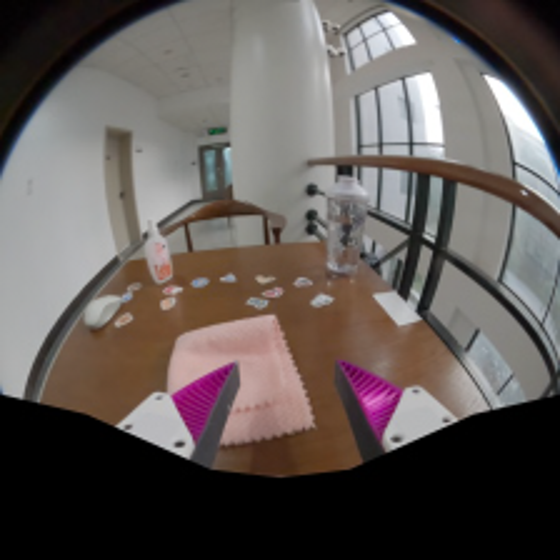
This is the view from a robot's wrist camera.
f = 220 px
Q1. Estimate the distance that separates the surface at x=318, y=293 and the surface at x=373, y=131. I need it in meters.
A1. 6.26m

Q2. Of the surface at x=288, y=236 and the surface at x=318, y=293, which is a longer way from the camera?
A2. the surface at x=288, y=236

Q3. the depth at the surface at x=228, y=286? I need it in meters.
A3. 0.45m

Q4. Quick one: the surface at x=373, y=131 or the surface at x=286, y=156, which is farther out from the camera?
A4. the surface at x=373, y=131

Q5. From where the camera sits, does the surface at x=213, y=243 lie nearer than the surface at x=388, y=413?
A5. no

